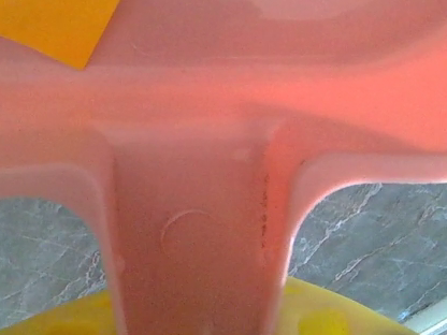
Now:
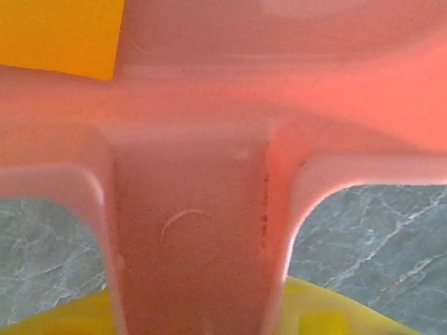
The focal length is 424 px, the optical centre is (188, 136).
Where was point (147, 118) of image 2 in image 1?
moved
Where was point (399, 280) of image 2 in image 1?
[335, 279]
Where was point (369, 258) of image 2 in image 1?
[305, 262]
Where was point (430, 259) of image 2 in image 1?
[360, 258]
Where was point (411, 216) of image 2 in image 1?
[337, 223]
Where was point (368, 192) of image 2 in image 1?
hidden
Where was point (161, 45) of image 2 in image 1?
moved
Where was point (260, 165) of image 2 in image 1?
moved
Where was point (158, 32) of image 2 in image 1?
moved
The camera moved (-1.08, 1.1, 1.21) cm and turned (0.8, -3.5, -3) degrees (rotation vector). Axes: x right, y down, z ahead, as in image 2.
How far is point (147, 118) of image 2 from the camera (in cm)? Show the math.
Match in image 1: it moved, so can't triangulate
Depth by eye ≈ 6.5 cm
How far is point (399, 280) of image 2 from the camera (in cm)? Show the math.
Match in image 1: (335, 279)
Lens distortion: small
With the camera's turn undone = (335, 279) rotated by (-0.8, 3.5, 3) degrees = (357, 297)
Shift in x = 357 − 399 = -42 px
Pixels from centre = 357 − 188 = 169 px
Depth = (focal length × move right − pixels from centre × move ahead) / shift = (424 × (-1.08) − 169 × 1.21) / (-42) = (-457.92 − 204.49) / (-42) = -662.41 / (-42) = 15.8 cm
